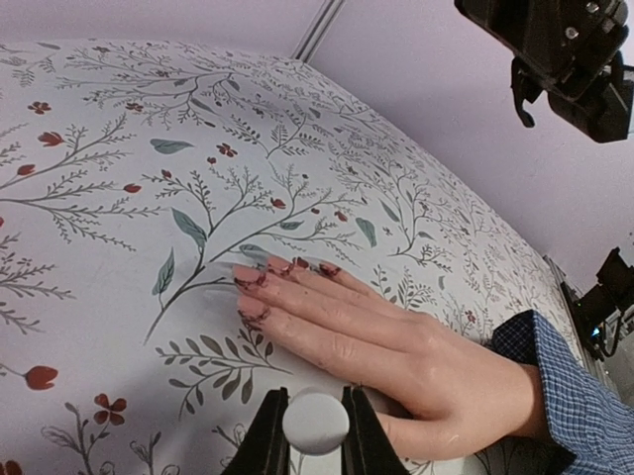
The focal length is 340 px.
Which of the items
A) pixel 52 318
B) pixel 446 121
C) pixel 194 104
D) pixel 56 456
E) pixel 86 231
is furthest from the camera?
pixel 446 121

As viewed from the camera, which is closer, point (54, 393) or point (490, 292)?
point (54, 393)

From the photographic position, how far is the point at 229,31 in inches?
19.14

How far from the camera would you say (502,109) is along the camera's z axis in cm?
59.6

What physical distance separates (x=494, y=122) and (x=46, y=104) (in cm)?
72.8

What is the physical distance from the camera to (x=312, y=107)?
0.435m

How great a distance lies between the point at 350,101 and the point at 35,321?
598mm

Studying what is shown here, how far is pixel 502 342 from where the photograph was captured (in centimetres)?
21.5

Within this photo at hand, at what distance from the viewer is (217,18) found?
441 mm

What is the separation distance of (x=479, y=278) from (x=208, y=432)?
309 millimetres

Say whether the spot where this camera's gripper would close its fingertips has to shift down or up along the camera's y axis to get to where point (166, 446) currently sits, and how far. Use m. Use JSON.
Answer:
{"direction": "down", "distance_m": 0.019}

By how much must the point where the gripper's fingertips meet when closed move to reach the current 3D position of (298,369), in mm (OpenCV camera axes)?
(-7, 8, 47)

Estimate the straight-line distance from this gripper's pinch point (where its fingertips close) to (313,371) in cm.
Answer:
5.1

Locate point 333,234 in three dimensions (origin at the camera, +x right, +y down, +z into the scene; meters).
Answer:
(0.013, 0.001, 0.235)

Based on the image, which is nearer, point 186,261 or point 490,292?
point 186,261

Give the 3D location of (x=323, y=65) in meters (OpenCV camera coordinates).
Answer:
(0.022, -0.391, 0.725)

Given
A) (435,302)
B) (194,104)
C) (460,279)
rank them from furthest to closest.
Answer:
(460,279), (194,104), (435,302)

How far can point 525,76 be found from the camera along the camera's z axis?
0.209m

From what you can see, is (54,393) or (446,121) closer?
(54,393)

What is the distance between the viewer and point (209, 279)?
0.496 feet

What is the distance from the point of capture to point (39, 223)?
11.6cm

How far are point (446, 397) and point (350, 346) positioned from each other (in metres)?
0.053

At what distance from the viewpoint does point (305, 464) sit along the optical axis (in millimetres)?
108

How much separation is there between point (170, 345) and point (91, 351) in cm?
3.1

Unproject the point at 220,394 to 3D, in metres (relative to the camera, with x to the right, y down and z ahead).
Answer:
(-0.035, 0.061, 0.114)

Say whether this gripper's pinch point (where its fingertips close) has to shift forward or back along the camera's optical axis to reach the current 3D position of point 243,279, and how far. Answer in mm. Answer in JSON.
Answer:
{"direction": "forward", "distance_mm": 42}

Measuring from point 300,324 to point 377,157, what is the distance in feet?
1.080
